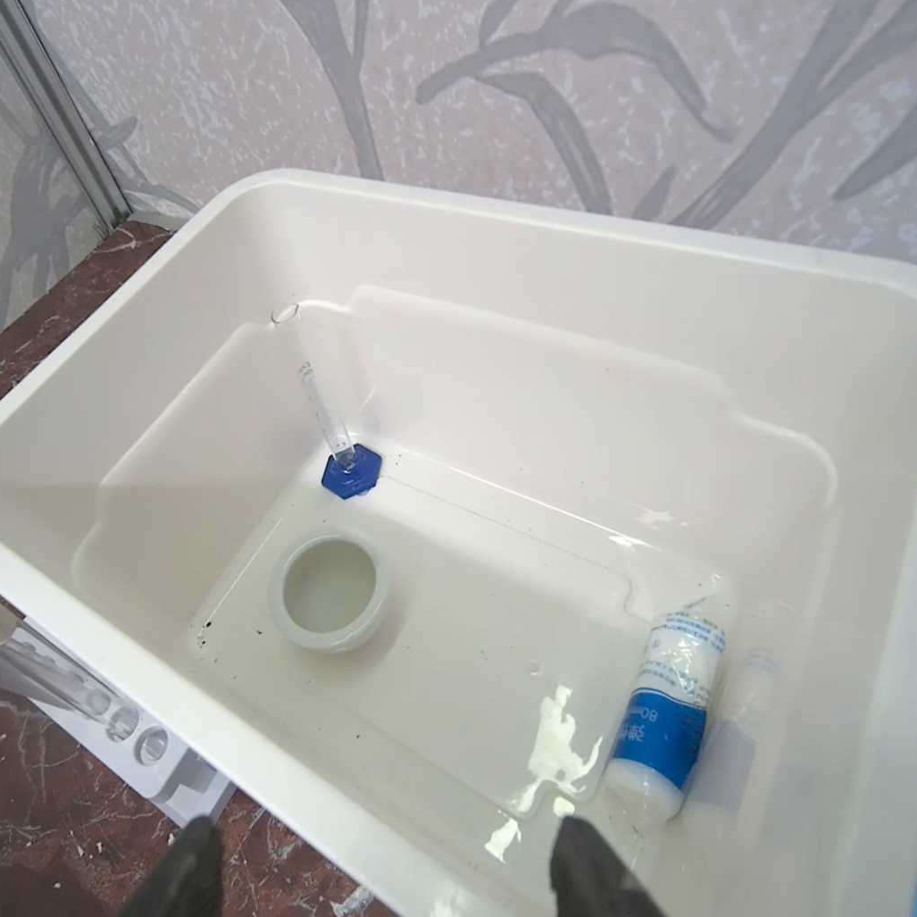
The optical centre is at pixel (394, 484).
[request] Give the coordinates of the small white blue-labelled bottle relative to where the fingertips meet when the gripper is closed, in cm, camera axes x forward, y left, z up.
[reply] (17.3, -12.6, -4.8)
